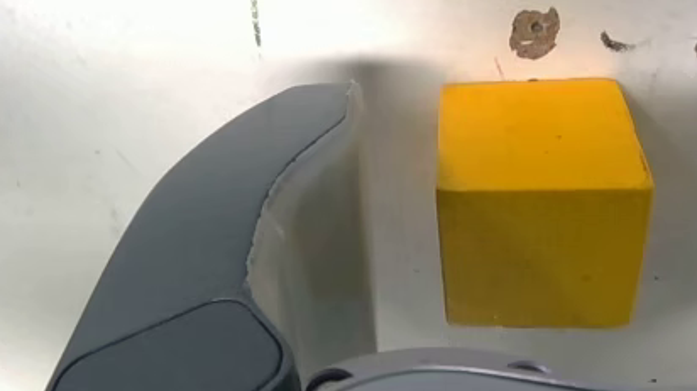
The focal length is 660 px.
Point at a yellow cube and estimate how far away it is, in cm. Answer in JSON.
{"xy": [545, 181], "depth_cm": 12.1}
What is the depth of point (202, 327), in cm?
7.3
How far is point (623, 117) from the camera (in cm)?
13.6
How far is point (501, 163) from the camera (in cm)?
12.7
